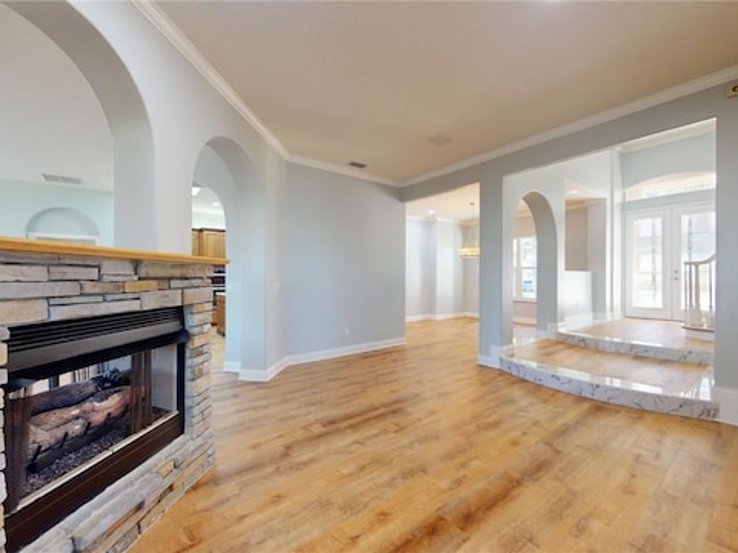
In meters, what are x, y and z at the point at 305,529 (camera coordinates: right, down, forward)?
(-0.32, 1.23, 1.69)

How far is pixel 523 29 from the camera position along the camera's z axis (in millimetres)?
2445

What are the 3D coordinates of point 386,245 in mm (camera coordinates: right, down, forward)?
(270, -532, 6016)

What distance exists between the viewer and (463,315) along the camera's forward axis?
10251 millimetres

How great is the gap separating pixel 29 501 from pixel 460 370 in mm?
4125

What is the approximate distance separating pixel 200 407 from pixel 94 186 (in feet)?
21.3

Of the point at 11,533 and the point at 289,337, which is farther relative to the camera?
the point at 289,337

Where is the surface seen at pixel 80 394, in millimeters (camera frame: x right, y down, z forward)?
(-1434, 584, 1665)

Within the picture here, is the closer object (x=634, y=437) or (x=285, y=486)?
(x=285, y=486)

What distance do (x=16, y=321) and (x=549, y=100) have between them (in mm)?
4146

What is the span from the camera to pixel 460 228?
10.4m

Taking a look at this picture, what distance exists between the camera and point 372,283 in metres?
5.82

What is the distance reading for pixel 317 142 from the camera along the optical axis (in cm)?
432

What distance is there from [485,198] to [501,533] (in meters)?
4.12

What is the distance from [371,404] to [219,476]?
1.54 m

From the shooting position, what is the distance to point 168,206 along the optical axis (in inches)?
87.3

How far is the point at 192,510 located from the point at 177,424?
0.46 metres

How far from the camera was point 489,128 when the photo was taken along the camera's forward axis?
406cm

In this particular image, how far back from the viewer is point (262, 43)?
97.4 inches

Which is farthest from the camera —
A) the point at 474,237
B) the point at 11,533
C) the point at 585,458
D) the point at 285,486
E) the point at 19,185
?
the point at 474,237

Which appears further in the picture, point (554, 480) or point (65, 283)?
point (554, 480)

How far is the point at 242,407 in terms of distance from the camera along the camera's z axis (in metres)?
3.21

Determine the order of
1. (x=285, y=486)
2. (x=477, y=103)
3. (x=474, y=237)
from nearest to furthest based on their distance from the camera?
1. (x=285, y=486)
2. (x=477, y=103)
3. (x=474, y=237)
